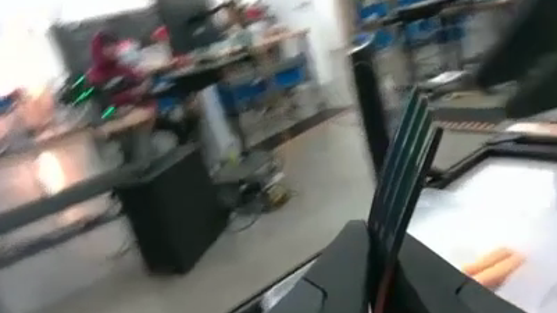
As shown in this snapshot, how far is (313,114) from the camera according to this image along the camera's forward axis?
510.1 centimetres

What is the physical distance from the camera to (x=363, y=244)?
0.289ft

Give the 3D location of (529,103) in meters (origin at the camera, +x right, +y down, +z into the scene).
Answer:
(0.118, -0.025, 0.198)

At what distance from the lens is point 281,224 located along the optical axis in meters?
2.807

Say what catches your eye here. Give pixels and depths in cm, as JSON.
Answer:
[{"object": "tines", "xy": [386, 234], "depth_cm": 8.6}]

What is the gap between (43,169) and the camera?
3045 mm

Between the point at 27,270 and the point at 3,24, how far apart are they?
80.08 inches

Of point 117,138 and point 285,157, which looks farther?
point 285,157

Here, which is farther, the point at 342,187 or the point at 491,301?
the point at 342,187

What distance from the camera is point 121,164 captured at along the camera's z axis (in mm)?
2968

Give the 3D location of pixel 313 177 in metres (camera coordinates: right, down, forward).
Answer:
(0.275, 0.161, 3.456)

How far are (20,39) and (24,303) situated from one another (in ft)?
7.559

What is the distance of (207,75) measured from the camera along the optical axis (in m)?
3.419

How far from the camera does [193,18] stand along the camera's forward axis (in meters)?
3.214

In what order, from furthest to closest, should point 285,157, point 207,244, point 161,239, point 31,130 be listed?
point 285,157, point 31,130, point 207,244, point 161,239

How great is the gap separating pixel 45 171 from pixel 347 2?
392.3 centimetres

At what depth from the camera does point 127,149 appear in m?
3.088

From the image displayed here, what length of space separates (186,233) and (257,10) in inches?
135.10
